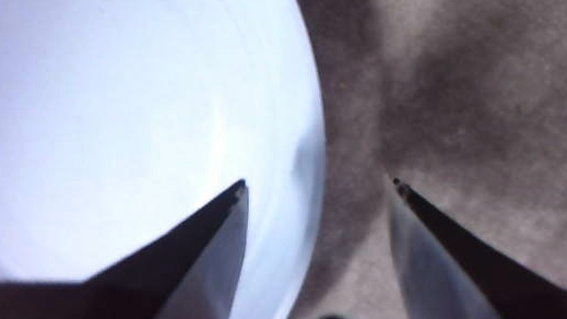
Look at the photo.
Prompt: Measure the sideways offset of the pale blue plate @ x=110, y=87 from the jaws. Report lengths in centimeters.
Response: 7.5 left

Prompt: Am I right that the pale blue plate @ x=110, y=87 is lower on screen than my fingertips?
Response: no

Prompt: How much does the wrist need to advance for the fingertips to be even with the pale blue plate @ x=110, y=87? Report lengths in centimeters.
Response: 4.7

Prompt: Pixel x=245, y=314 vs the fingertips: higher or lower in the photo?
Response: lower

